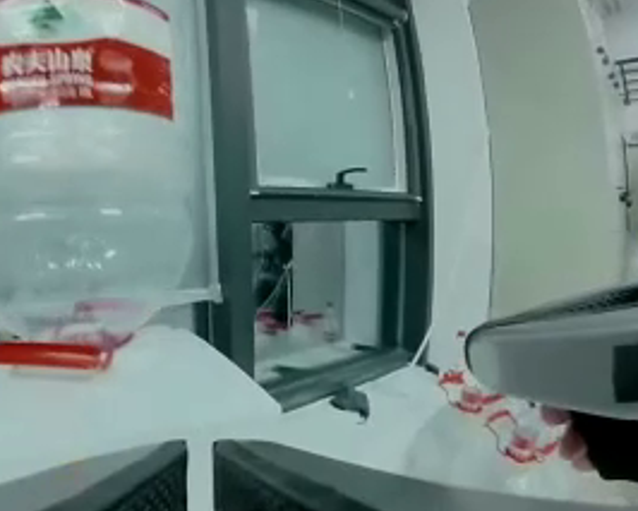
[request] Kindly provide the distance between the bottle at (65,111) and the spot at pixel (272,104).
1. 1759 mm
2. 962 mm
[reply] 2
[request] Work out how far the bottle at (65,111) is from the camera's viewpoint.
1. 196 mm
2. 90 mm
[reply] 1
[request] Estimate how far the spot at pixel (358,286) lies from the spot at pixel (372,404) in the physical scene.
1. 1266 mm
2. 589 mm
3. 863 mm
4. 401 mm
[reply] 2
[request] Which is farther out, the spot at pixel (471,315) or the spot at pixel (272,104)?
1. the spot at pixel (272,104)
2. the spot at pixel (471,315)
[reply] 2
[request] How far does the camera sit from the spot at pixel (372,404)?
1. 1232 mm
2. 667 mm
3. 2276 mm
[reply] 1
